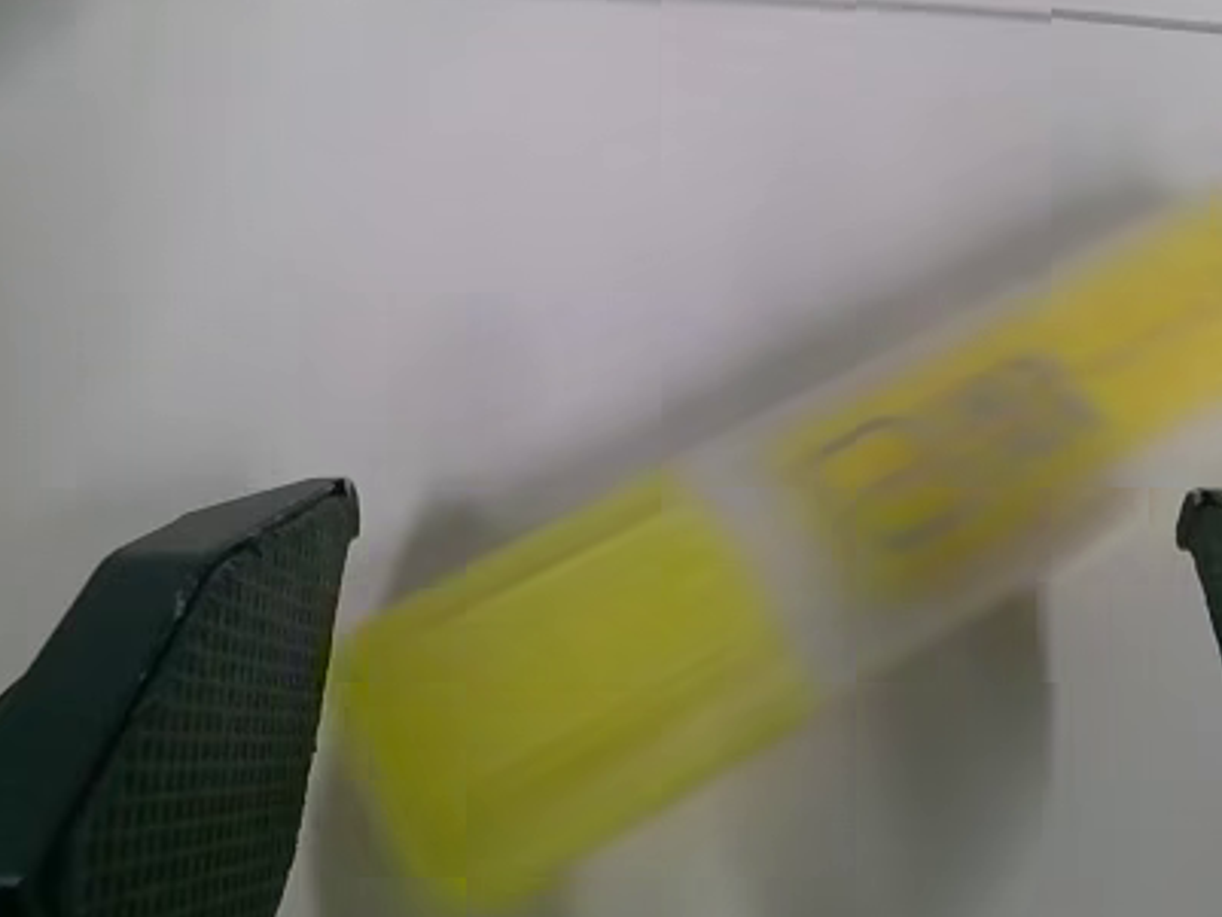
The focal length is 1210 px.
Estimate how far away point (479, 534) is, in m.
0.115
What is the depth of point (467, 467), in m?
0.118
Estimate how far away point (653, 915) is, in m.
0.102
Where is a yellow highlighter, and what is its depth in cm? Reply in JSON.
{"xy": [528, 705], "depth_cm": 9.7}
